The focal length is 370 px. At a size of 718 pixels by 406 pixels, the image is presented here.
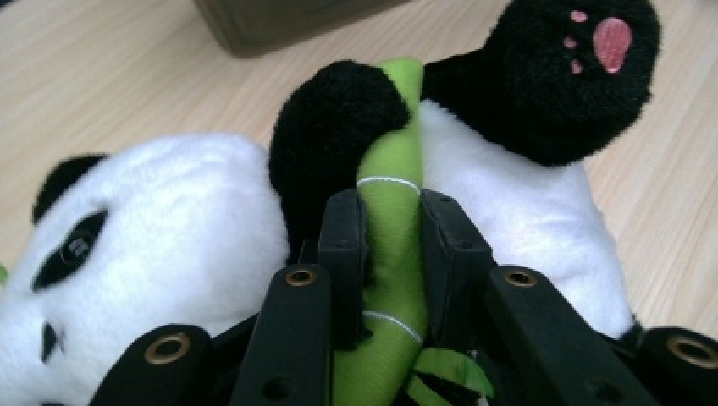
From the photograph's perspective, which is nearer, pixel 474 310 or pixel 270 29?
pixel 474 310

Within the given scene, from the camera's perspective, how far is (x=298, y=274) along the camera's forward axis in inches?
2.88

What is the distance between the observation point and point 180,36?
0.289 m

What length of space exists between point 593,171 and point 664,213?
4.2cm

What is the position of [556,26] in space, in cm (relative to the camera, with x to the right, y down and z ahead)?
(5.7, -5.1, 10.6)

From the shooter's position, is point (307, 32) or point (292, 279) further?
point (307, 32)

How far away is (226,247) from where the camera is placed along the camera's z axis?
0.110 m

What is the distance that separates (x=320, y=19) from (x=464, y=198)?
8.13 inches

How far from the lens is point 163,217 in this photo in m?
0.110

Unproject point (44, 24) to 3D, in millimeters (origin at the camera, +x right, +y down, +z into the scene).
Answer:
(-263, -150, 306)

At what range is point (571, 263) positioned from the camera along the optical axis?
0.345 ft

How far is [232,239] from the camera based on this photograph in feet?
0.368

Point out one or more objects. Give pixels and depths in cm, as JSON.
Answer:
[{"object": "green bamboo stick", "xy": [390, 229], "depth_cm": 9.6}]

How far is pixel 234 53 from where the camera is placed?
276mm

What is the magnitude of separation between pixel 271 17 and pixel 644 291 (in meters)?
0.289

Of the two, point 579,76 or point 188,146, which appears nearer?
point 579,76

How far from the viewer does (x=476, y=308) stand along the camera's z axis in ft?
0.255

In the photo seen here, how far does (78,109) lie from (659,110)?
39.6cm
